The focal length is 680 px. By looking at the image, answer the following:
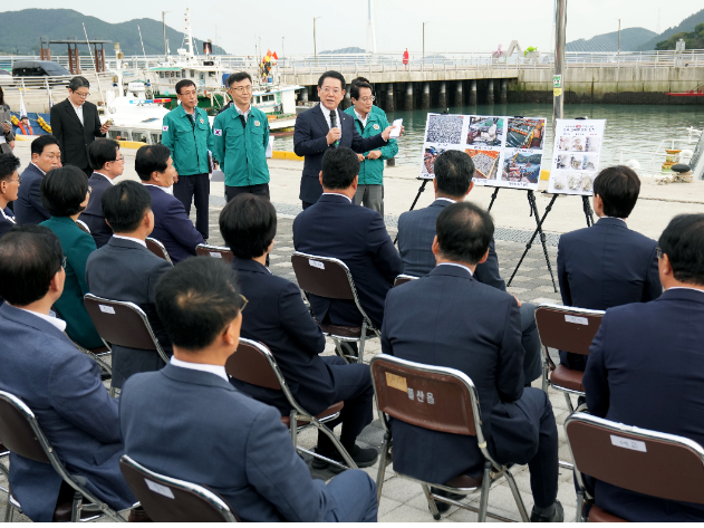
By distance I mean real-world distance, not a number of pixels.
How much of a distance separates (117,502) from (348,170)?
2316 millimetres

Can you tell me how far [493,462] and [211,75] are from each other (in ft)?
112

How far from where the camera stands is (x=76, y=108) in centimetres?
758

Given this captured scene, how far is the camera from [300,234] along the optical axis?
13.2ft

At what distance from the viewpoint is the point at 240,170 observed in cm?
679

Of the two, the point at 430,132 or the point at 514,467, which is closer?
the point at 514,467

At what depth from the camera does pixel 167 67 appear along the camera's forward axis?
33.5 meters

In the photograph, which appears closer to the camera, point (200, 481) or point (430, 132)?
point (200, 481)

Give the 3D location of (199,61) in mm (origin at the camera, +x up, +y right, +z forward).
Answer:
(10251, -7759, 34462)

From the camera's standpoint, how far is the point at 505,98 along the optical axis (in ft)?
188

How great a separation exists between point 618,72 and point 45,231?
53307mm

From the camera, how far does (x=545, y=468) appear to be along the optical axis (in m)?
2.69

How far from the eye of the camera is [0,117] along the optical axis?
835 cm

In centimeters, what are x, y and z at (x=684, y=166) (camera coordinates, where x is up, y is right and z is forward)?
(160, 549, 1128)

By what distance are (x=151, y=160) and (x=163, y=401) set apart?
3.23 m

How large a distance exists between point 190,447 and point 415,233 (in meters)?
2.25

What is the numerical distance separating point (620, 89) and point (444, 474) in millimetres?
53029

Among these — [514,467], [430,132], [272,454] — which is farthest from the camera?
[430,132]

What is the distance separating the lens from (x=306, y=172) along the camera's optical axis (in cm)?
663

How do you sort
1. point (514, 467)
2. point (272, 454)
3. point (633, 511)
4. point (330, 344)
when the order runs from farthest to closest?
1. point (330, 344)
2. point (514, 467)
3. point (633, 511)
4. point (272, 454)

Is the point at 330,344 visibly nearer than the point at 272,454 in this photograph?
No

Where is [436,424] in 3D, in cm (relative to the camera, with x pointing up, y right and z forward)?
(-56, 29, 236)

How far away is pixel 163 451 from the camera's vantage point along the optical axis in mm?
1711
